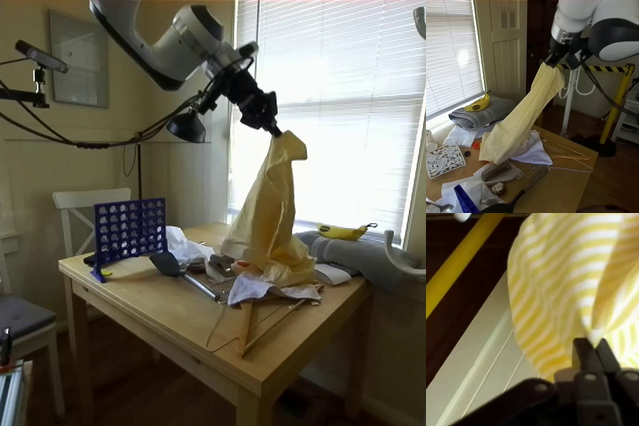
greater camera distance (the spot at (548, 360), the spot at (466, 385)) ... the spot at (466, 385)
the spot at (530, 397) depth from viewpoint ... 0.114m
distance from camera to the spot at (514, 362) ... 1.021m
viewer distance to the spot at (574, 299) ... 0.170m
the spot at (530, 397) → the spot at (478, 372) length ... 0.939m
shallower of the spot at (456, 294) and the spot at (478, 372) ... the spot at (478, 372)
